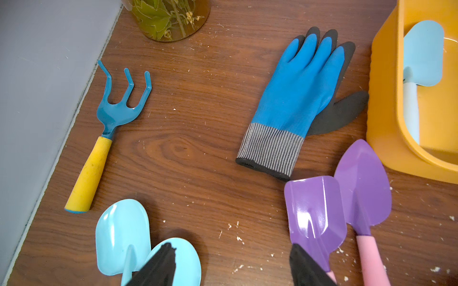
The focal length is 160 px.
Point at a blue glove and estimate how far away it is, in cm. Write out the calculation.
Position in the image: (299, 92)
Edges: (276, 176), (340, 45)
Span in the image = √((340 - 276)² + (176 - 45)²) = 146 px
Physical span ≈ 21.2 cm
Distance = focal length × physical span / span in the image = 160 × 21.2 / 146 = 23.2 cm
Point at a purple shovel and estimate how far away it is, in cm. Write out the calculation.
Position in the image: (312, 195)
Edges: (290, 234), (346, 226)
Span in the image = √((346 - 290)² + (234 - 226)²) = 57 px
Physical span ≈ 6.8 cm
Distance = focal length × physical span / span in the image = 160 × 6.8 / 57 = 19.1 cm
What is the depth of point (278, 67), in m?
0.252
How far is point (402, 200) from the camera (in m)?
0.210
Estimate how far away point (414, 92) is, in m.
0.224
